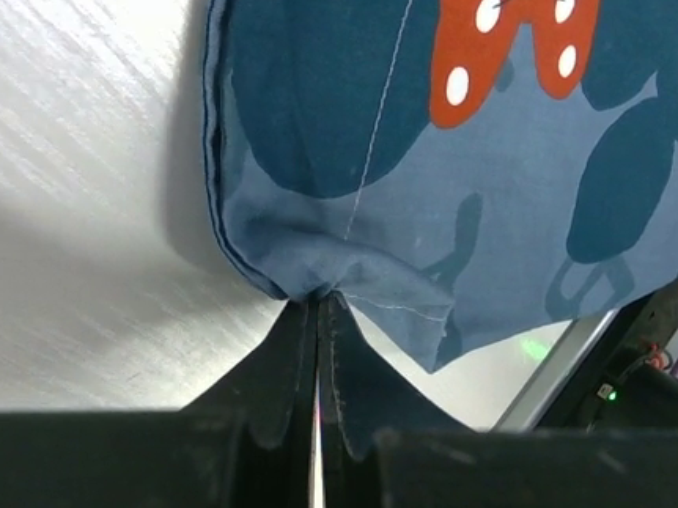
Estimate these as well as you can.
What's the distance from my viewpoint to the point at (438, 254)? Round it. ~18 centimetres
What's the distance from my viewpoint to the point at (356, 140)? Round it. ~14 centimetres
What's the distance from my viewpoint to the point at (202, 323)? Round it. ~13 centimetres
